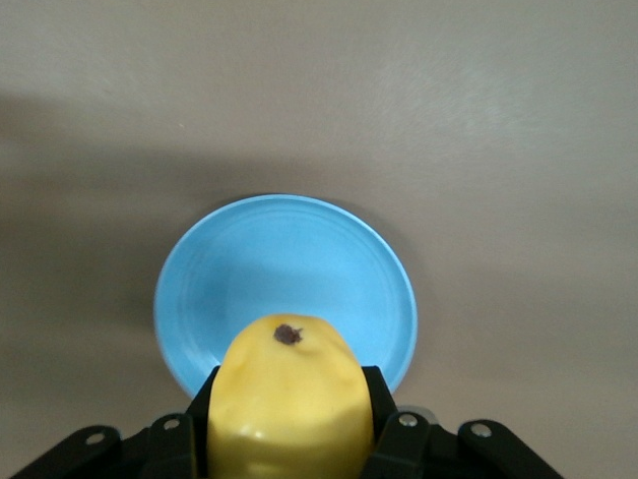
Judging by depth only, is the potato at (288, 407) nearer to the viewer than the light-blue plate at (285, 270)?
yes
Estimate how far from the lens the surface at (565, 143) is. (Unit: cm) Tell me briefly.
The surface at (565, 143) sits 26.8 centimetres from the camera.
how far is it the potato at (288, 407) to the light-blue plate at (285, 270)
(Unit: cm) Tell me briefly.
Between the potato at (288, 407) and the light-blue plate at (285, 270), the distance is 18.6 centimetres.
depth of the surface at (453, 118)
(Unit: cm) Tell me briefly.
Measured from the camera, the surface at (453, 118) is 27.0 centimetres away.
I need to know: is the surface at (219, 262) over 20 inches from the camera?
no
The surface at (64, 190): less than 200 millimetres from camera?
no
